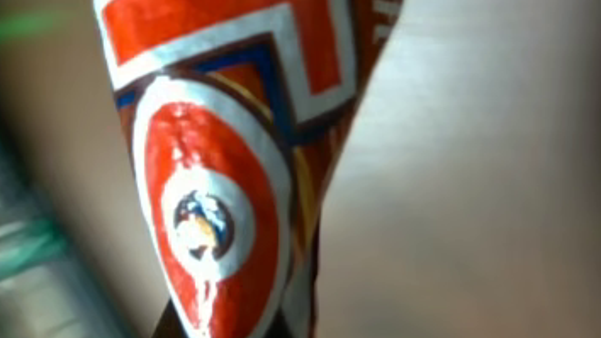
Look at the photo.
viewer distance to point 486,170 (cm) ... 16.2
viewer distance to point 275,131 (cm) ... 6.7
viewer distance to point 231,77 (cm) ... 6.5
viewer distance to point 503,230 (cm) ... 16.6
viewer distance to point 56,152 (cm) ... 33.6
